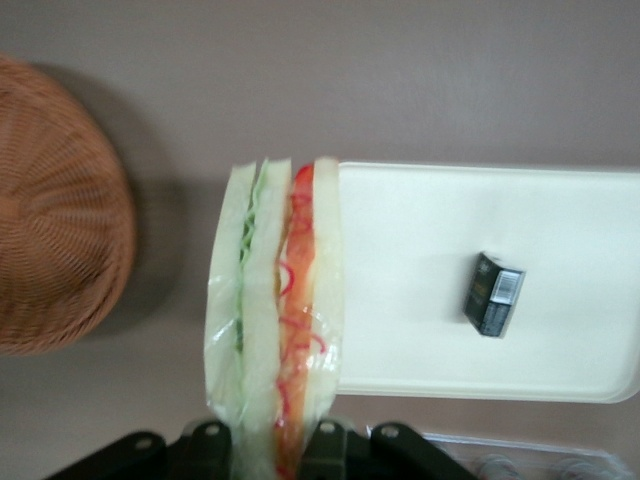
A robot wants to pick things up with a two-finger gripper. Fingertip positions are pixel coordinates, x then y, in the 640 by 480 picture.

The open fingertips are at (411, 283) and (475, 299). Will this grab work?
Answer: No

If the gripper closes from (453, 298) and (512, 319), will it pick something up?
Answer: Yes

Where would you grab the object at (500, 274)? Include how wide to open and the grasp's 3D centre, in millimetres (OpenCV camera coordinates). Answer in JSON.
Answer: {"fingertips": [[461, 280], [516, 305]], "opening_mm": 66, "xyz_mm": [171, 49, 398]}

